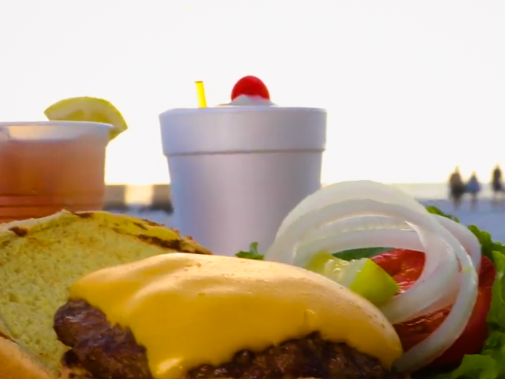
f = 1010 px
the depth at the white onion slice at (427, 233)? 41.5 cm
the depth at the lemon wedge at (357, 277)? 38.8 cm
the depth at the tomato slice at (431, 322)? 39.8 cm
the depth at the plastic cup at (240, 170)? 54.1 cm
the depth at the point at (313, 217)? 43.0 cm
the depth at the lemon slice on rim at (87, 113)? 53.4 cm
What is the Euclidean distance between the tomato slice at (431, 322) and the lemon slice on rim at (87, 113)? 23.2 cm
I want to know how far the point at (198, 142) is from the camera. 54.0 cm
